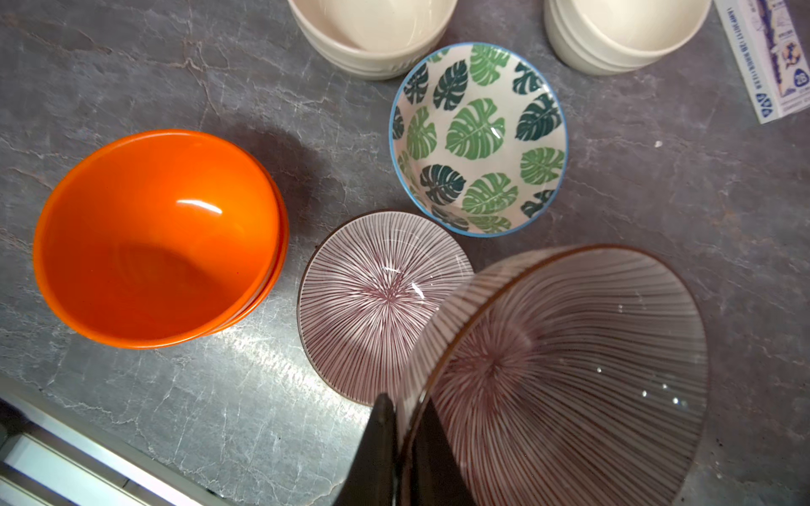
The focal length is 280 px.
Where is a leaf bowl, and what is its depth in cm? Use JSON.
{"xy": [476, 125], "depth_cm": 23.5}
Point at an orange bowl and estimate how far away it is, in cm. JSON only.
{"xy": [161, 236], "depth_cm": 18.1}
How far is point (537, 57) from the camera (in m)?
0.256
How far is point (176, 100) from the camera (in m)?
0.219
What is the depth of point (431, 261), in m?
0.203
